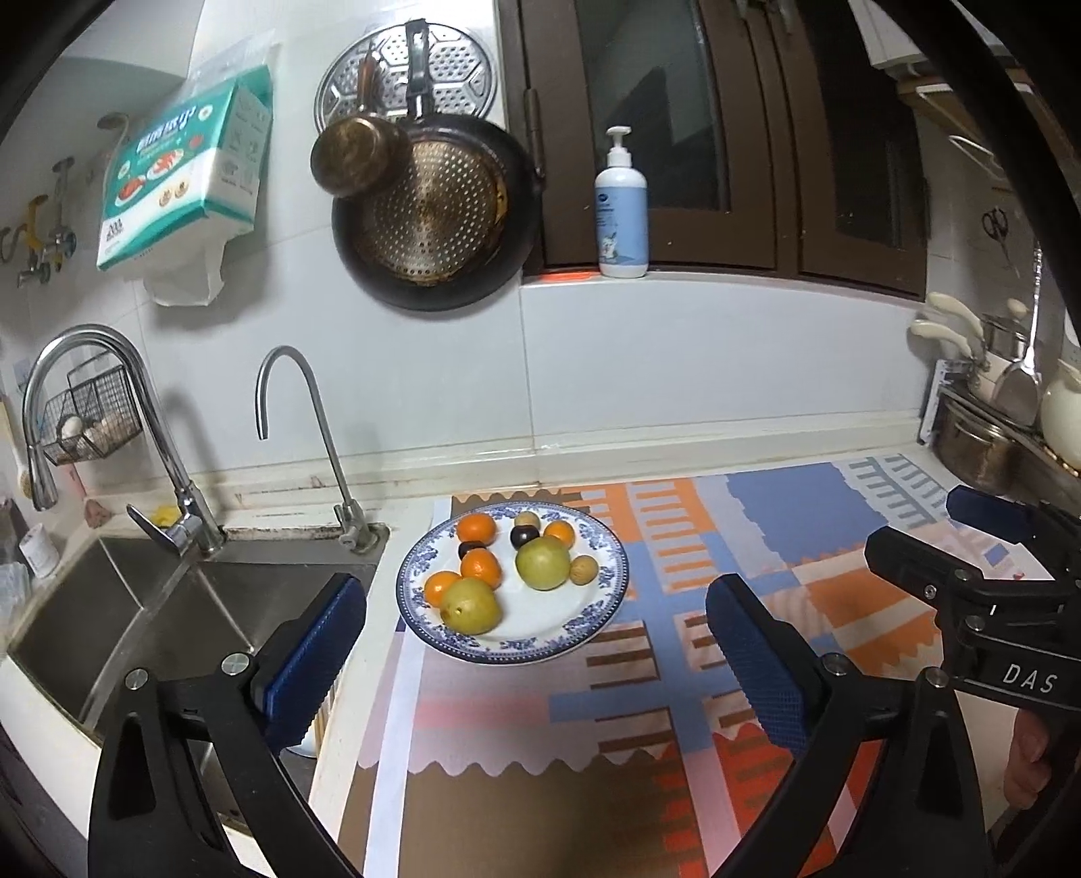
What width must the gripper clear to close on the green fruit at pixel (542,562), in millimetres? Return JSON.
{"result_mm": 48}
